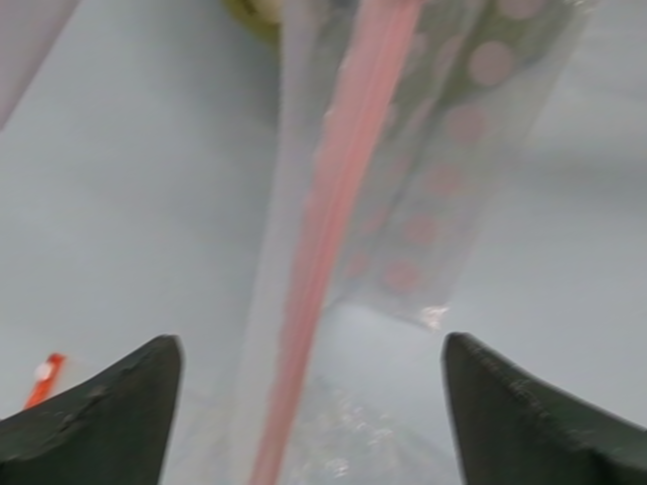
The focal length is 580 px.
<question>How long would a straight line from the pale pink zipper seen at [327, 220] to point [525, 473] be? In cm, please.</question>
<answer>About 9.5 centimeters</answer>
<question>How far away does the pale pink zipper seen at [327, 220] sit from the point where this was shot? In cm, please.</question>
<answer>About 17.1 centimeters</answer>
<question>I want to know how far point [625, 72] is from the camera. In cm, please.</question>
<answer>About 46.3 centimeters</answer>
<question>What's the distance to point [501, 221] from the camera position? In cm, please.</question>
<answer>About 44.6 centimeters</answer>
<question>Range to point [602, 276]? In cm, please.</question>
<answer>About 41.4 centimeters</answer>
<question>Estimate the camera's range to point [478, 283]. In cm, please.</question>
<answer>About 43.4 centimeters</answer>
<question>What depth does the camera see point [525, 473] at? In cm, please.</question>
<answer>About 9.3 centimeters</answer>
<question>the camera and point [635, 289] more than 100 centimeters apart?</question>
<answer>No</answer>
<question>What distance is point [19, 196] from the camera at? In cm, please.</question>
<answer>About 56.9 centimeters</answer>
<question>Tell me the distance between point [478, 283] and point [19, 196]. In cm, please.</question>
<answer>About 44.7 centimeters</answer>
